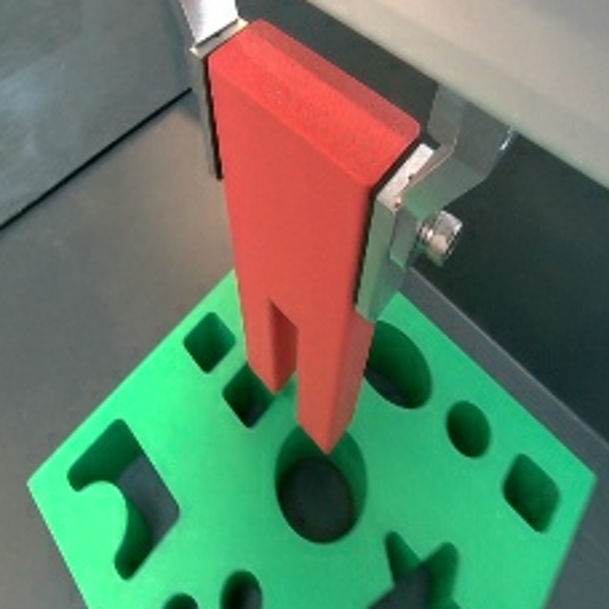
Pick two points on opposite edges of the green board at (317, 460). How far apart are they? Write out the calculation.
Real size ≈ 30.8 cm
Endpoints: (49, 460), (578, 460)
Size in the image = 578 - 49 = 529 px
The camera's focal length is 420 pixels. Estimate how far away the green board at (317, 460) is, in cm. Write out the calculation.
Depth = focal length * real size / size in the image = 420 * 30.8 / 529 = 24.5 cm
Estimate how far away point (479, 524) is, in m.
0.225
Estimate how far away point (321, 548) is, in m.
0.221
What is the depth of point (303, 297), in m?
0.155
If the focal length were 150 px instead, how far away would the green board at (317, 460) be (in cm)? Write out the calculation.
Depth = focal length * real size / size in the image = 150 * 30.8 / 529 = 8.7 cm
